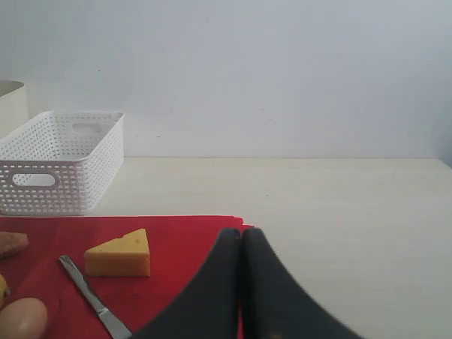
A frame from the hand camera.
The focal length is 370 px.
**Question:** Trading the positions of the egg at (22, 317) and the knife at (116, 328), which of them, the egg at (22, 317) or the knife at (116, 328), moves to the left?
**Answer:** the knife

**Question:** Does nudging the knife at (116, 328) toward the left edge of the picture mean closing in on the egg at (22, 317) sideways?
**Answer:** yes

